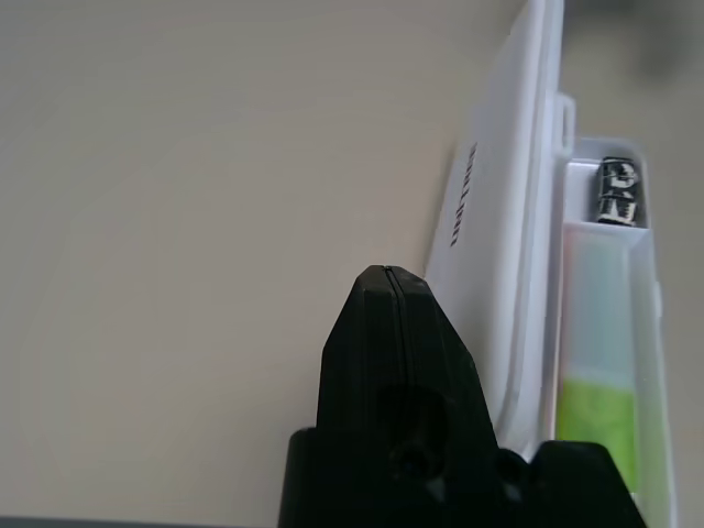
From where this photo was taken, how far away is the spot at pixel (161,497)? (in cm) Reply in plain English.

I'd say 17.3 cm.

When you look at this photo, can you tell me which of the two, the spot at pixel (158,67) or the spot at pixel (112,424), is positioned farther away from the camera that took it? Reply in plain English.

The more distant is the spot at pixel (158,67).

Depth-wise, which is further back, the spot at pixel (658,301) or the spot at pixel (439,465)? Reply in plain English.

The spot at pixel (658,301), by depth.

